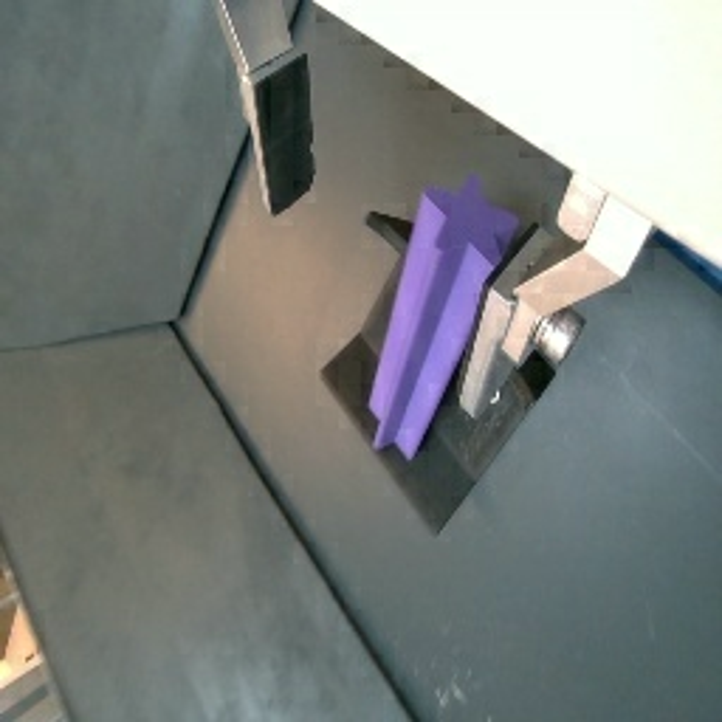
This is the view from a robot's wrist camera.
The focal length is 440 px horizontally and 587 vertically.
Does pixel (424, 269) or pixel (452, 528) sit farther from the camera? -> Pixel (452, 528)
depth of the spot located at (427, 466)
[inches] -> Around 12.0 in
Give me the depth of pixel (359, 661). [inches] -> Around 14.1 in
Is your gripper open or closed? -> Your gripper is open, with its two fingers spread apart.
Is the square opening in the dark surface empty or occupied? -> Occupied
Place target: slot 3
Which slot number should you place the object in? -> You should place the object in slot 3.
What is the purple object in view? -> A star-shaped prism
